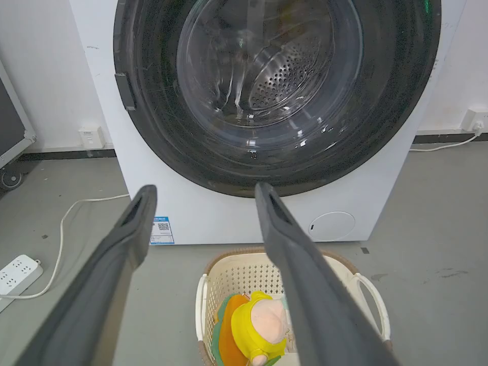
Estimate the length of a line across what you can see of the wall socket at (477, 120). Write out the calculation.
Real span ≈ 10.1 cm
Opposite edges: (472, 132), (483, 108)
Apparent span = sqrt((483 - 472)^2 + (132 - 108)^2) = 26 px
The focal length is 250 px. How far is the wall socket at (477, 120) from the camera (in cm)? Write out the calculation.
Distance = focal length * real span / apparent span = 250 * 10.1 / 26 = 97.1 cm
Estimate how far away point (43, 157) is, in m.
1.214
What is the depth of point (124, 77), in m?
0.393
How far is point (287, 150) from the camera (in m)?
0.484
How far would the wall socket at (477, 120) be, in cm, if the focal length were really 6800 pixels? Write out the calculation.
Distance = focal length * real span / apparent span = 6800 * 10.1 / 26 = 2641.5 cm
